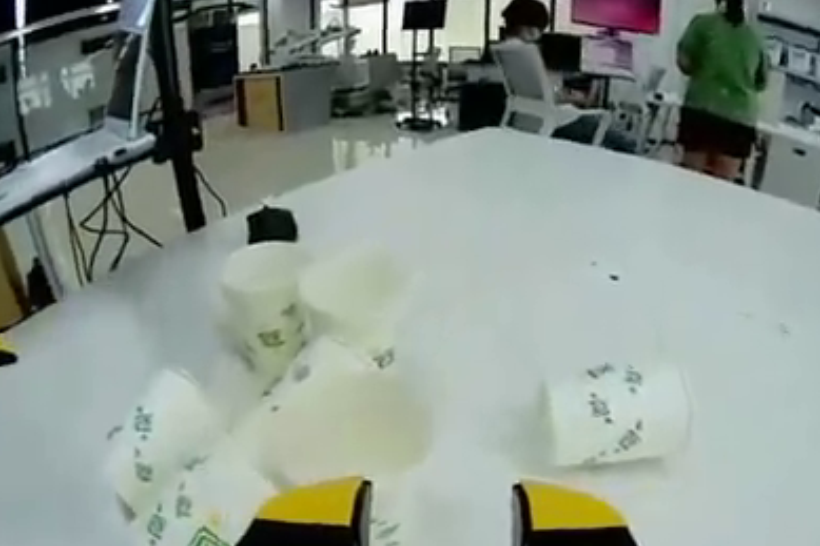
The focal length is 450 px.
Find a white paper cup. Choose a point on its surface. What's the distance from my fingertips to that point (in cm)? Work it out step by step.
Where the fingertips would meet: at (475, 451), depth ≈ 12.8 cm
White paper cup: at (355, 294), depth ≈ 27.9 cm
Forward = object depth - fingertip depth = 27.9 - 12.8 = 15.1 cm
Right of the fingertips ≈ -6.5 cm
Down from the fingertips ≈ -4.0 cm
Distance = √(forward² + right² + down²) = √(15.1² + (-6.5)² + (-4.0)²) = 16.9 cm
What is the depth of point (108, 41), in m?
3.83
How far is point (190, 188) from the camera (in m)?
0.60
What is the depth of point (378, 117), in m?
5.12
